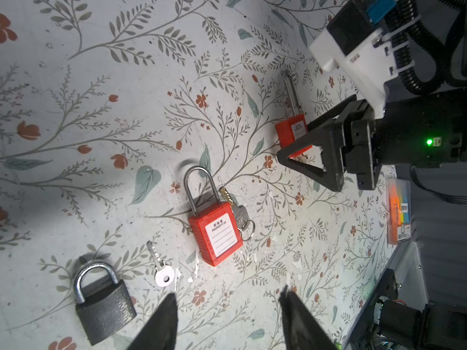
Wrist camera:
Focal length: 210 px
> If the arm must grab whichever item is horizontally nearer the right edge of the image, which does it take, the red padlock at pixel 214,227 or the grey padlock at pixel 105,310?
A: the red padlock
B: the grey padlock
A
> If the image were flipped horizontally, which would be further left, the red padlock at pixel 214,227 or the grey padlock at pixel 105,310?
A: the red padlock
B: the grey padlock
A
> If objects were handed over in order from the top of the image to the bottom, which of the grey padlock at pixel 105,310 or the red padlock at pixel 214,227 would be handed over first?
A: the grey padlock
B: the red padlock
B
